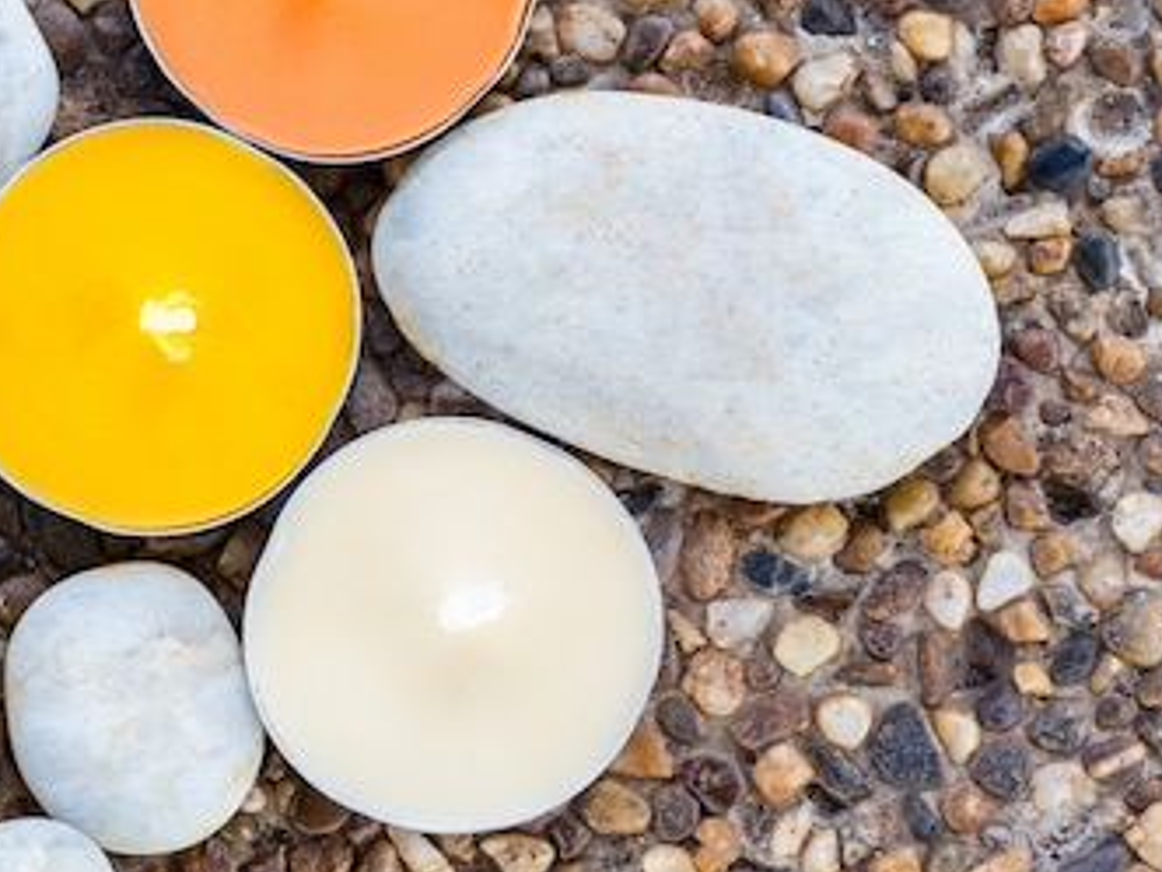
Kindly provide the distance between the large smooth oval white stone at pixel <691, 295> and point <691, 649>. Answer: About 3.5 cm.
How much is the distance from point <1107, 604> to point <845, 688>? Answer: About 2.6 cm, straight-line.
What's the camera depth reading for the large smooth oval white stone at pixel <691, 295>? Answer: Somewhere near 37.5 cm.
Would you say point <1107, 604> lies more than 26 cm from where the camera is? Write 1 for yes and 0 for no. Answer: 1
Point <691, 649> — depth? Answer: I'd estimate 38.4 cm.
